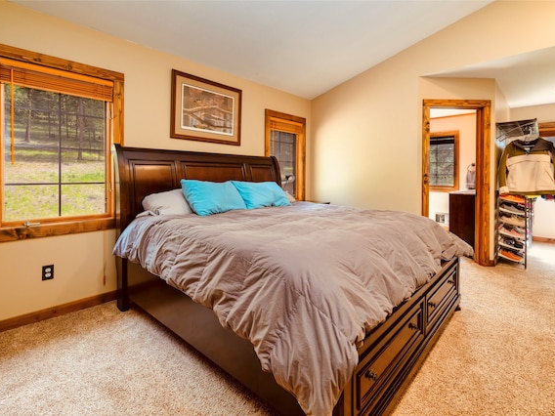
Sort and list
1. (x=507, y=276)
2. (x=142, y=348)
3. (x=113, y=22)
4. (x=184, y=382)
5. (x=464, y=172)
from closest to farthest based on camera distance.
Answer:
1. (x=184, y=382)
2. (x=142, y=348)
3. (x=113, y=22)
4. (x=507, y=276)
5. (x=464, y=172)

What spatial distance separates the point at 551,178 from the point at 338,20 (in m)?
3.09

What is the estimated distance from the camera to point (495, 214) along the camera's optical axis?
12.4 ft

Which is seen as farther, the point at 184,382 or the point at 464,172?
the point at 464,172

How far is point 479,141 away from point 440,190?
231cm

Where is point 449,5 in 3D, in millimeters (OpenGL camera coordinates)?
(1737, 2039, -2928)

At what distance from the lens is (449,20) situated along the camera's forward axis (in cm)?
319

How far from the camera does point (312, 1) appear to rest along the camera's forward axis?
255 cm

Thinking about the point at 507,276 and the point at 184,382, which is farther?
the point at 507,276

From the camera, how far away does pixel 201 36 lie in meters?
2.79

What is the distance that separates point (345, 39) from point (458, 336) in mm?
3023

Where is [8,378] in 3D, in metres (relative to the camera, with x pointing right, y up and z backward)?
(-1.50, -0.95, -1.68)

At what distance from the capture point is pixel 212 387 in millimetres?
1595

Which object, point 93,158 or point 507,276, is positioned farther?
point 507,276

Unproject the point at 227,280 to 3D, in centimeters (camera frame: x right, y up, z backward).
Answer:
(-22, -33, -132)

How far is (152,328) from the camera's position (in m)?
2.24

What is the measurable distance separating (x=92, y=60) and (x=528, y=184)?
4.80 metres

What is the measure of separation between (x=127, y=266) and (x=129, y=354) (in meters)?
0.81

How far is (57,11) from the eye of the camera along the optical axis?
2258mm

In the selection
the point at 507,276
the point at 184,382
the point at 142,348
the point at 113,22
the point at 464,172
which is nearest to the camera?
the point at 184,382

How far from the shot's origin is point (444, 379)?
63.8 inches

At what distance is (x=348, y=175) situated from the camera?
431 cm

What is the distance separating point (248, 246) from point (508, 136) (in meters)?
4.11
